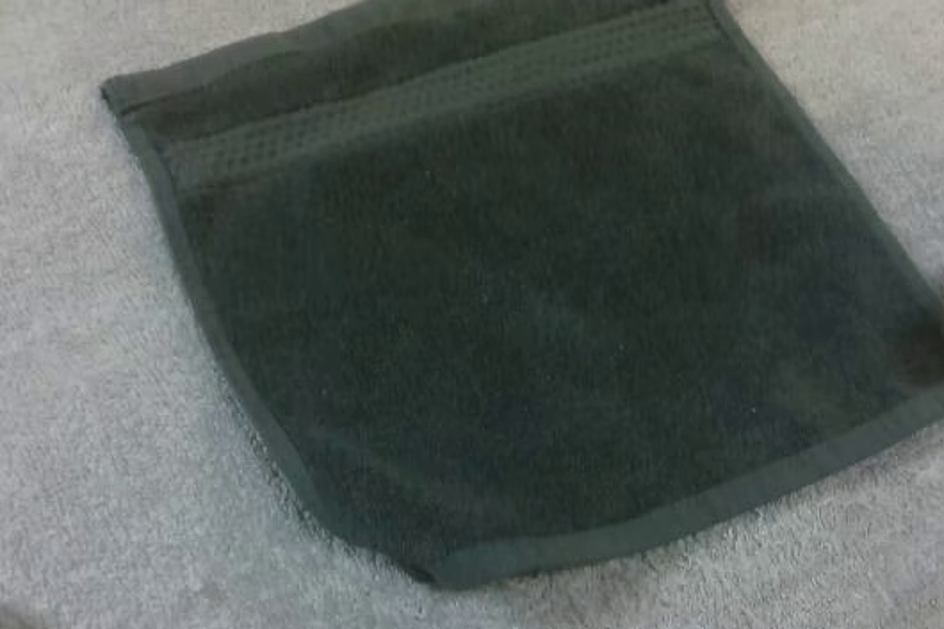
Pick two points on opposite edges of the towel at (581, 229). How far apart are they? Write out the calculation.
True span ≈ 27.1 cm
Opposite edges: (228, 381), (814, 130)
Apparent span = √((814 − 228)² + (381 − 130)²) = 637 px
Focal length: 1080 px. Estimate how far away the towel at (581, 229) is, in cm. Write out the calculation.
Distance from the camera = focal length × true span / apparent span = 1080 × 27.1 / 637 = 45.9 cm
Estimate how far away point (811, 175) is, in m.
0.474
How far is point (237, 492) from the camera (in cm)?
39.1
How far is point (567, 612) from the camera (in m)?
0.396
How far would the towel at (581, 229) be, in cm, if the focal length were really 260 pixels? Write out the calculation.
Distance from the camera = focal length × true span / apparent span = 260 × 27.1 / 637 = 11.1 cm
